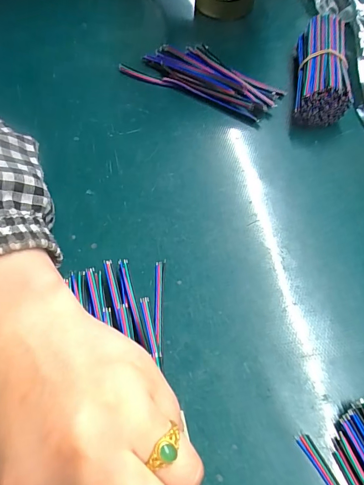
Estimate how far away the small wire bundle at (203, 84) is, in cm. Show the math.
Edge pixels: (121, 64), (264, 115)
Physical size ≈ 13.7 cm
Size in pixels = √((264 - 121)² + (115 - 64)²) = 152 px
Focal length ≈ 350 px
Distance = focal length × physical size / size in pixels = 350 × 13.7 / 152 = 31.5 cm
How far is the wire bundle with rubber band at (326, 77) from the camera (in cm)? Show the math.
Edge pixels: (327, 14), (322, 126)
Physical size ≈ 9.5 cm
Size in pixels = √((327 - 322)² + (126 - 14)²) = 112 px
Distance = focal length × physical size / size in pixels = 350 × 9.5 / 112 = 29.7 cm
